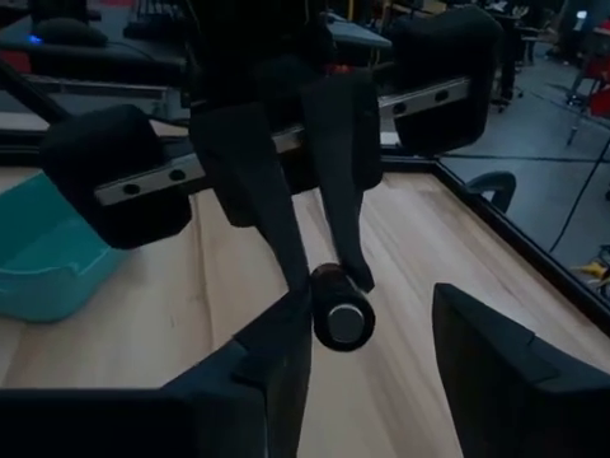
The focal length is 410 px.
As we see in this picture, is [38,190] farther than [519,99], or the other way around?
[519,99]

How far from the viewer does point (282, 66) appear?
17.4cm

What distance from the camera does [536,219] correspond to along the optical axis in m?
2.477

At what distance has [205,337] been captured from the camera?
339 millimetres

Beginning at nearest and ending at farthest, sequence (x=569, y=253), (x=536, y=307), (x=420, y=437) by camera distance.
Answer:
(x=420, y=437) < (x=536, y=307) < (x=569, y=253)

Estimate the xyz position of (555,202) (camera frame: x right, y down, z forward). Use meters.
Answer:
(1.727, -0.180, 2.742)

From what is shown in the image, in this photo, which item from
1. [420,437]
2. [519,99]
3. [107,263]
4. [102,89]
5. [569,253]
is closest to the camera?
[420,437]

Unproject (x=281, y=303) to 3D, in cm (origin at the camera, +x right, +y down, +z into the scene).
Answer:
(-0.5, 1.6, 9.2)

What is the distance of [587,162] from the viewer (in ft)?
11.658

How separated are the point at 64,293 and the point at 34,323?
39 millimetres

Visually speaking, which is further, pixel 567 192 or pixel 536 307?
pixel 567 192

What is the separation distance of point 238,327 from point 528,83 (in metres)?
5.479

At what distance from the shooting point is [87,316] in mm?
341

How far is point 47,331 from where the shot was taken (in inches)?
12.73

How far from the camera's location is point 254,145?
6.04 inches

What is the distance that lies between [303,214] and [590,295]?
1.106ft

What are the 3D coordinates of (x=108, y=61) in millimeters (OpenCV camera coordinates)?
(-368, -314, 791)

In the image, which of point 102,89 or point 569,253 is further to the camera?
point 569,253

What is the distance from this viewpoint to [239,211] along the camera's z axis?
6.57 inches

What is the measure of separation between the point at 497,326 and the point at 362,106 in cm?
11.0

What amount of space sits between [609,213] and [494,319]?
3.353 metres

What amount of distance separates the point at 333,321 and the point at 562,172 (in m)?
3.842

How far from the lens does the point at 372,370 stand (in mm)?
331
